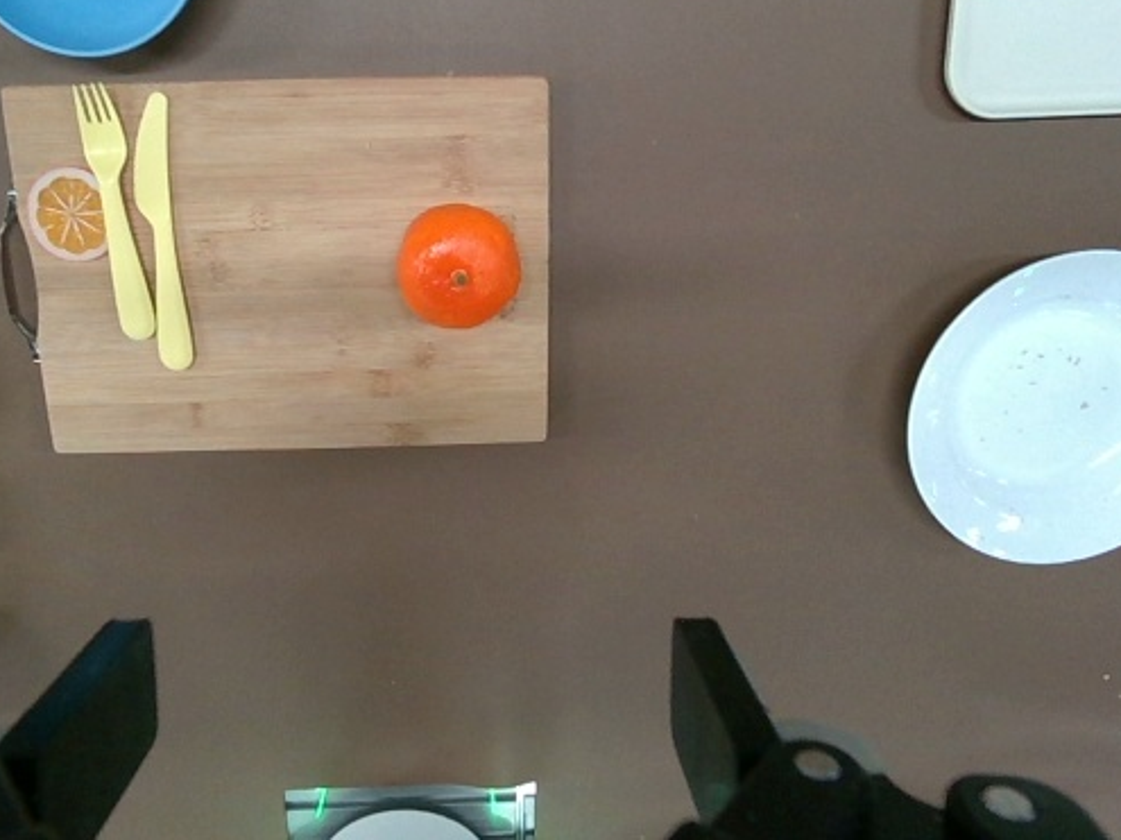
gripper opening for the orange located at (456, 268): 7.0cm
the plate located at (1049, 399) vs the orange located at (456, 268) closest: The orange
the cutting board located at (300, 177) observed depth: 53.8cm
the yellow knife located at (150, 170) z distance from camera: 53.0cm
